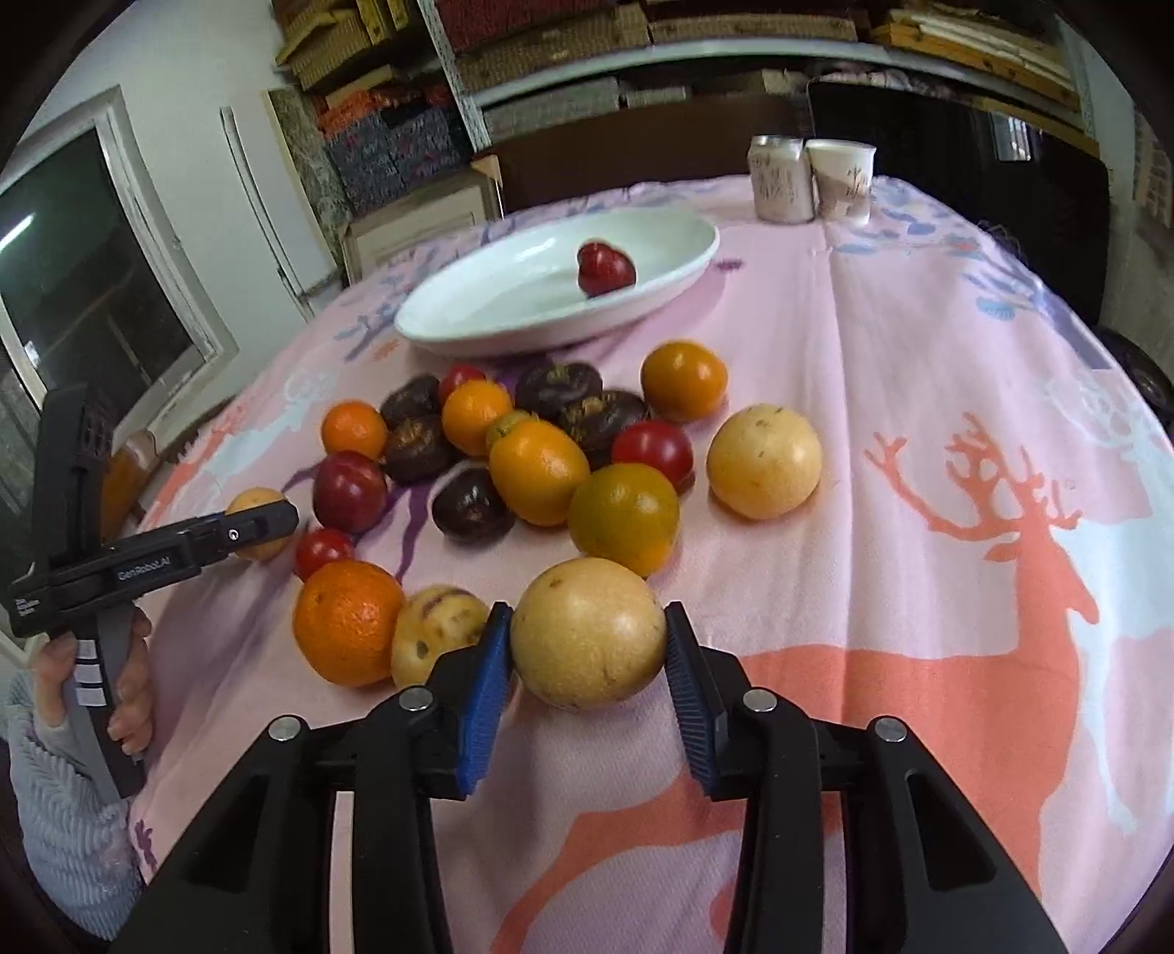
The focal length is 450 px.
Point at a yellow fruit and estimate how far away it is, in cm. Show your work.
Pixel: (625, 514)
Endpoints: (575, 493), (676, 533)
Span in pixels = √((676 - 575)² + (533 - 493)²) = 109 px
Actual span ≈ 3.5 cm
Distance from the camera = focal length · actual span / span in pixels = 450 · 3.5 / 109 = 14.4 cm
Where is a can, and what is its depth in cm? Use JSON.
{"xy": [780, 166], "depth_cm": 31.6}
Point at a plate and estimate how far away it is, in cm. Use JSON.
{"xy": [511, 296], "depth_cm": 35.0}
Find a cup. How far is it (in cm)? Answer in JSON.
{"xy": [841, 166], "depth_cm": 28.7}
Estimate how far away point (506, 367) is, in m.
0.276
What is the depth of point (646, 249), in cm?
34.1
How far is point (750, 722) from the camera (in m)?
0.071
